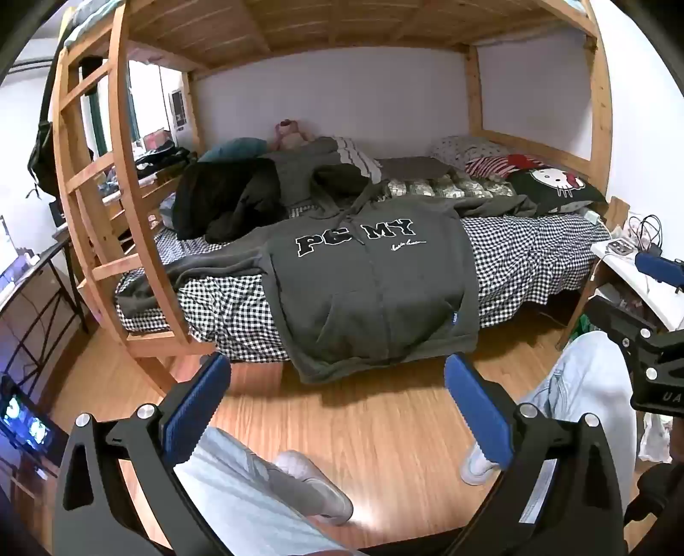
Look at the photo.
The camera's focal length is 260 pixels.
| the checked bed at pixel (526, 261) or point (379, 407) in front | the checked bed at pixel (526, 261) |
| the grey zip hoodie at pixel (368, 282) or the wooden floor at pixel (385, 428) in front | the grey zip hoodie |
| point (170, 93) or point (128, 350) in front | point (128, 350) |
